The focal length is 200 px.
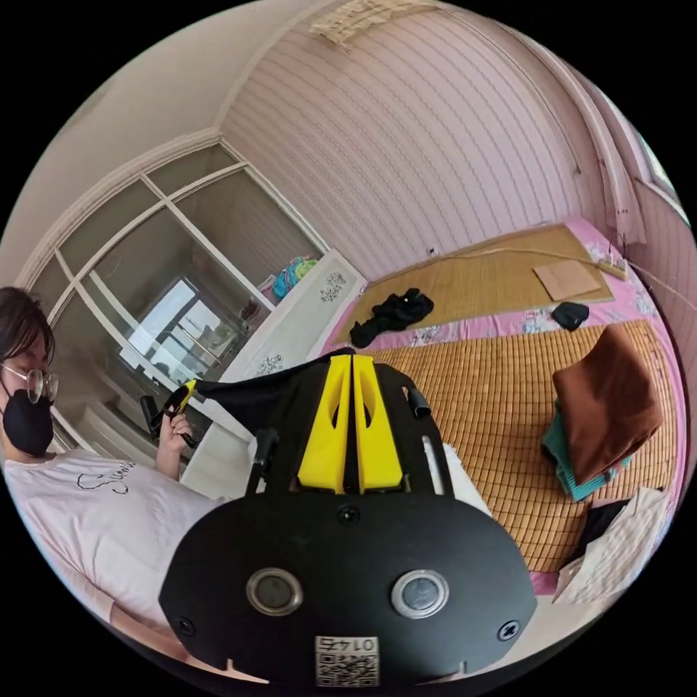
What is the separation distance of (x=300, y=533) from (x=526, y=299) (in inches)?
49.93

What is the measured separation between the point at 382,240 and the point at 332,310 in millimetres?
864

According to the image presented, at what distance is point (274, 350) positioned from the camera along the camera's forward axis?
1563 millimetres

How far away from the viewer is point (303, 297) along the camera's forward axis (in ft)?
5.855

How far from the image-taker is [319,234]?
80.11 inches

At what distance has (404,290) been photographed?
1.648 m

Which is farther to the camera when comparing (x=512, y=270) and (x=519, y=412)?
(x=512, y=270)

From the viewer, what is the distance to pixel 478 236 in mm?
1374

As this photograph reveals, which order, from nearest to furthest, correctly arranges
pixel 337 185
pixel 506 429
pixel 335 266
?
pixel 506 429 → pixel 337 185 → pixel 335 266

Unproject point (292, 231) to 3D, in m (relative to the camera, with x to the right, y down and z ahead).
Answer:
(-0.616, -1.355, 1.975)

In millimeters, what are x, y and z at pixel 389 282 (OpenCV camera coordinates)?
(405, -706, 1916)

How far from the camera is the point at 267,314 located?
5.418ft

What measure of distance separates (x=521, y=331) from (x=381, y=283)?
1499mm

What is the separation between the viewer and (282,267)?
2052 millimetres

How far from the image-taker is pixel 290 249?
6.653 ft

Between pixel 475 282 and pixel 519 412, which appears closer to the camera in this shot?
pixel 519 412

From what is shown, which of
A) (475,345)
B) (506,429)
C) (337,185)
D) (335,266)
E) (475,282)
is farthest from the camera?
(335,266)

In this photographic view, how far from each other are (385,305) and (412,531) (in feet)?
5.127

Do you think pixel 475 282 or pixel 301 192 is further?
pixel 301 192

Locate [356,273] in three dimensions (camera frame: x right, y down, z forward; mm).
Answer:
(86, -921, 2211)

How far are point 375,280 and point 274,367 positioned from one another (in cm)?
142.0

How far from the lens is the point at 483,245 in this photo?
1322 mm

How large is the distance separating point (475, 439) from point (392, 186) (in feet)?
6.239
